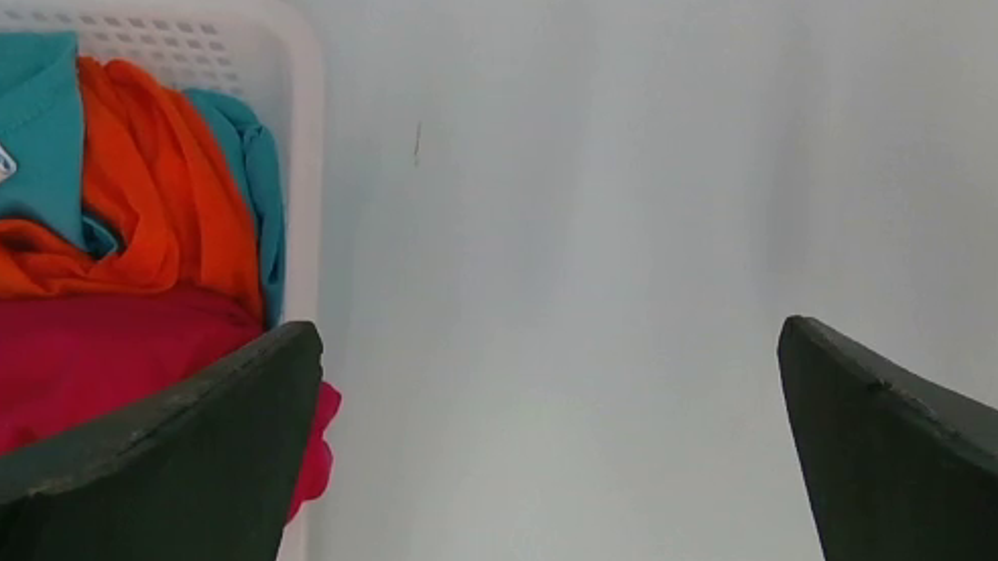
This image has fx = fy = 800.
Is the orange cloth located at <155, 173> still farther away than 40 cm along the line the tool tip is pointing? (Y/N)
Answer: N
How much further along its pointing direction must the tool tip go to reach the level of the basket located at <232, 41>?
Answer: 21.1 cm or so.
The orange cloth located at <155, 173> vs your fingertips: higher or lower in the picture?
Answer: The orange cloth located at <155, 173> is higher in the picture.
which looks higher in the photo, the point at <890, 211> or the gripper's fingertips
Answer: The point at <890, 211> is higher in the photo.
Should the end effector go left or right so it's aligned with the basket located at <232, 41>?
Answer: I'd say left.
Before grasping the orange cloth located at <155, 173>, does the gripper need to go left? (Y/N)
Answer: Y
